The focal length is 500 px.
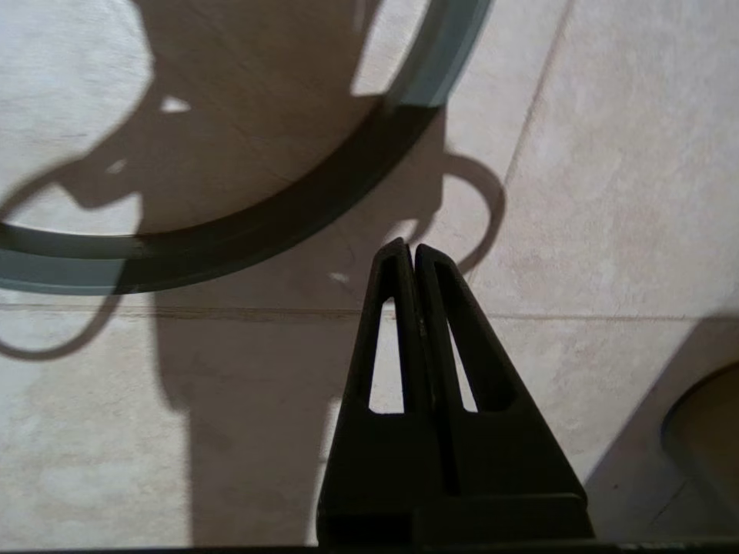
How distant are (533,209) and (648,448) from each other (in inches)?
10.83

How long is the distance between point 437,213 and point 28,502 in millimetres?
247

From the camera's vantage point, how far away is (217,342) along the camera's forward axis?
0.223 metres

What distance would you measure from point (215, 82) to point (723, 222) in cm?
26.6

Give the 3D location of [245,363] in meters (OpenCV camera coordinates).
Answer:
(-0.058, 0.041, 0.234)

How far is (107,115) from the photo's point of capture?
163mm

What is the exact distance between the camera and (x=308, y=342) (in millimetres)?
237

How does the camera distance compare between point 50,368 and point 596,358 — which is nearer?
point 50,368

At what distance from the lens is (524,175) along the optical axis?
0.709ft

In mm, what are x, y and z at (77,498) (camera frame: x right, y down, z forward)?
(-151, 115, 256)

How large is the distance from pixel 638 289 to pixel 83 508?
32.4 centimetres

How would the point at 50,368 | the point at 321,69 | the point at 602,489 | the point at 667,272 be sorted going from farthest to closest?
the point at 602,489, the point at 667,272, the point at 50,368, the point at 321,69

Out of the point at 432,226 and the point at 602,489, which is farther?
the point at 602,489

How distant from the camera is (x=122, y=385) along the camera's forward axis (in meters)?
0.224

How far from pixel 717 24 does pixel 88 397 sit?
311 mm

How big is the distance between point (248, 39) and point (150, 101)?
3.8cm

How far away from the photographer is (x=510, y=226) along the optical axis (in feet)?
0.754

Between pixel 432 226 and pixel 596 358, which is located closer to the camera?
pixel 432 226

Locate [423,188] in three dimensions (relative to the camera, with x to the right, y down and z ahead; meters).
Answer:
(0.022, -0.037, 0.207)

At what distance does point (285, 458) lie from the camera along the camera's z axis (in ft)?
0.916

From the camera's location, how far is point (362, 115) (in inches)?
7.25

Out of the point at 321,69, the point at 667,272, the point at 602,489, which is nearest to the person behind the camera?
the point at 321,69

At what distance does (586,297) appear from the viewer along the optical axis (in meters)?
0.271
